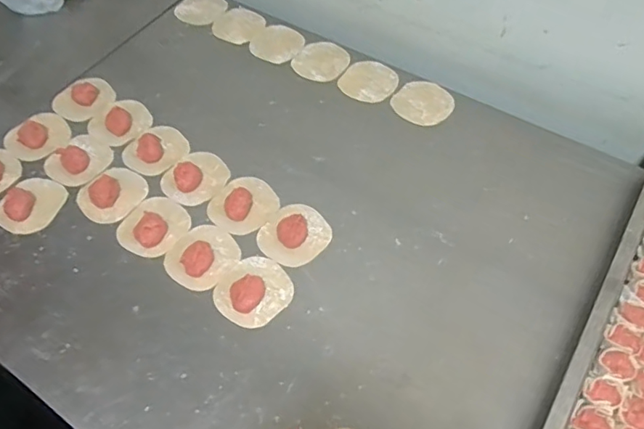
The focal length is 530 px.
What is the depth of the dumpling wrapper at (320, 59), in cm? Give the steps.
Opposite edges: (290, 62), (350, 62)
Physical span: about 8.8 cm
Apparent span = 350 - 290 = 60 px
Depth = focal length * physical span / apparent span = 530 * 8.8 / 60 = 77.7 cm
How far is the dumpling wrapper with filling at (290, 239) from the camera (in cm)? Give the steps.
Opposite edges: (271, 259), (318, 212)
Physical span: about 7.7 cm
Apparent span = sqrt((318 - 271)^2 + (259 - 212)^2) = 66 px
Depth = focal length * physical span / apparent span = 530 * 7.7 / 66 = 61.8 cm
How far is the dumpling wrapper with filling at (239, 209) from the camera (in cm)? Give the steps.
Opposite edges: (221, 228), (267, 183)
Physical span: about 7.8 cm
Apparent span = sqrt((267 - 221)^2 + (228 - 183)^2) = 64 px
Depth = focal length * physical span / apparent span = 530 * 7.8 / 64 = 64.6 cm
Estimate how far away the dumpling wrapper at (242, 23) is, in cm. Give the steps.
Opposite edges: (212, 25), (265, 25)
Physical span: about 8.5 cm
Apparent span = 265 - 212 = 53 px
Depth = focal length * physical span / apparent span = 530 * 8.5 / 53 = 85.0 cm
